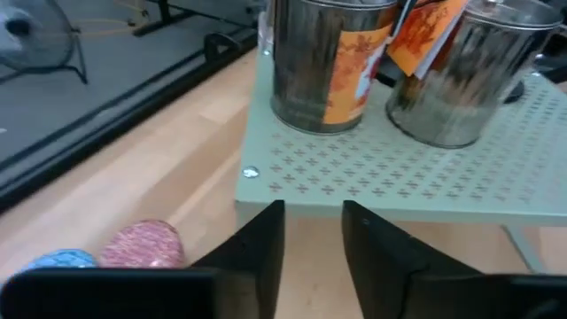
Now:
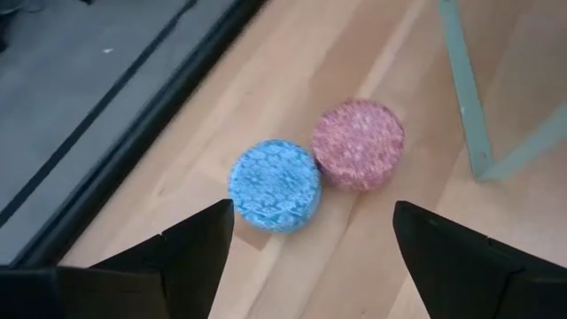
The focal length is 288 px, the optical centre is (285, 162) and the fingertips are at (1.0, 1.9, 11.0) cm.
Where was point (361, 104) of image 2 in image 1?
[155, 224]
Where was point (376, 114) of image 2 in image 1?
[164, 233]
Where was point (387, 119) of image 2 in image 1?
[171, 238]
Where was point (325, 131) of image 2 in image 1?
[117, 244]
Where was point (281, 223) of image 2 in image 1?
out of view
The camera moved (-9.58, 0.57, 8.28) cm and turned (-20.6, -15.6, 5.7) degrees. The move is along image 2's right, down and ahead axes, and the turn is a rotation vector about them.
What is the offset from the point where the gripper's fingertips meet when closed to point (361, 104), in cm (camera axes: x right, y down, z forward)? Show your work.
Same point in image 1: (155, 224)
Lens distortion: small
With the camera's turn undone = (155, 224) rotated by (20.6, 15.6, -5.7) degrees = (244, 126)
Shift in x = 244 − 361 = -117 px
Pixels from centre = 244 − 285 = -41 px
Depth = (focal length × move right − pixels from centre × move ahead) / shift = (288 × (-9.58) − (-41) × 8.28) / (-117) = (-2759.04 − (-339.48)) / (-117) = -2419.56 / (-117) = 20.7 cm
Right of the camera = (x − centre x) × depth / focal length = (361 − 285) × 20.7 / 288 = 5.5 cm
Down from the camera = (y − centre y) × depth / focal length = (104 − 162) × 20.7 / 288 = -4.2 cm
Offset = (right, down, depth) − fingertips = (5.5, -4.2, 20.7) − (1.0, 1.9, 11.0) = (4.5, -6.1, 9.7) cm
Between the fingers? no
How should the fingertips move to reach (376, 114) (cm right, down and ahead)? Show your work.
Same point in image 1: (164, 233)
Lens distortion: small
With the camera's turn undone = (164, 233) rotated by (20.6, 15.6, -5.7) degrees = (253, 133)
Shift in x = 253 − 376 = -123 px
Pixels from centre = 253 − 285 = -32 px
Depth = (focal length × move right − pixels from centre × move ahead) / shift = (288 × (-9.58) − (-32) × 8.28) / (-123) = (-2759.04 − (-264.96)) / (-123) = -2494.08 / (-123) = 20.3 cm
Right of the camera = (x − centre x) × depth / focal length = (376 − 285) × 20.3 / 288 = 6.4 cm
Down from the camera = (y − centre y) × depth / focal length = (114 − 162) × 20.3 / 288 = -3.4 cm
Offset = (right, down, depth) − fingertips = (6.4, -3.4, 20.3) − (1.0, 1.9, 11.0) = (5.4, -5.3, 9.3) cm
Between the fingers? no
